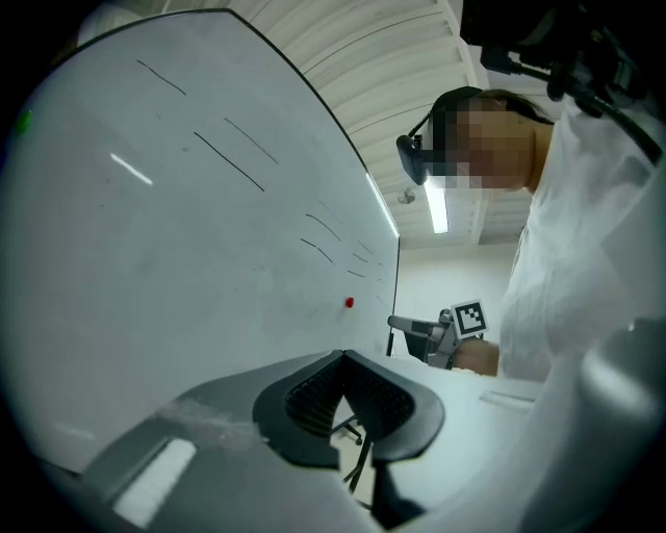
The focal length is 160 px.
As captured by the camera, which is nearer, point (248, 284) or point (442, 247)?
point (248, 284)

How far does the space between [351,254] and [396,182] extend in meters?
1.828

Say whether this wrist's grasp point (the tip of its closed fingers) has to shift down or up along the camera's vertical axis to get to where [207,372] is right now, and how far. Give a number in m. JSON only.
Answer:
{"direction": "down", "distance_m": 0.073}

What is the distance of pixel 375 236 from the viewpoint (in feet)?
1.857

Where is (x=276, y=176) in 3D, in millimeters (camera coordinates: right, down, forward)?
(-98, -151, 233)

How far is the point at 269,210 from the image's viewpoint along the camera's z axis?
22.3cm

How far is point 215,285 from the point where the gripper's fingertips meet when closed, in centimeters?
16.0

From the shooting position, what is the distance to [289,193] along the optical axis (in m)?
0.257

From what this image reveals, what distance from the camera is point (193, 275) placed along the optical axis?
139 millimetres

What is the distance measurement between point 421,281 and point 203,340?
2.798m

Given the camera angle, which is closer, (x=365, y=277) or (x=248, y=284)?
(x=248, y=284)

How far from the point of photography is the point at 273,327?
0.221m

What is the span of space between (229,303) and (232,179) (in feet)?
0.537

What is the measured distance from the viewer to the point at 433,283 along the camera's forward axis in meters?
2.312

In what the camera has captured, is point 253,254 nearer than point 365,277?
Yes

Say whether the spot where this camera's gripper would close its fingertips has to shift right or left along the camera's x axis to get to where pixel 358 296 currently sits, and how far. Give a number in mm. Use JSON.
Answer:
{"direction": "right", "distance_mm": 60}

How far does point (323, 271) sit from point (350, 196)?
250mm

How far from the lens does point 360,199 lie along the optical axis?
1.594ft

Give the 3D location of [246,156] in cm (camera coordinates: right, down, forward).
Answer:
(-13.1, -16.3, 18.6)

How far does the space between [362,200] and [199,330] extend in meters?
0.526

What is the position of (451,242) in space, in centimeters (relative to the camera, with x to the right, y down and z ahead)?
(206.2, -44.2, 240.4)

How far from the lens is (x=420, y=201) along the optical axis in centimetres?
190.7

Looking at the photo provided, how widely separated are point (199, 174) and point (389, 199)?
2268 mm

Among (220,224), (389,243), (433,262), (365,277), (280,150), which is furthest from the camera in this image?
(433,262)

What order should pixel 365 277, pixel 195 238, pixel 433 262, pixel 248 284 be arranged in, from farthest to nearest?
1. pixel 433 262
2. pixel 365 277
3. pixel 248 284
4. pixel 195 238

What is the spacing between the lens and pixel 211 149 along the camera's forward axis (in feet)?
0.474

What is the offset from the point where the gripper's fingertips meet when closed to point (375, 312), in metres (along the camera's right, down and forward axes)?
(0.136, 0.111, 0.430)
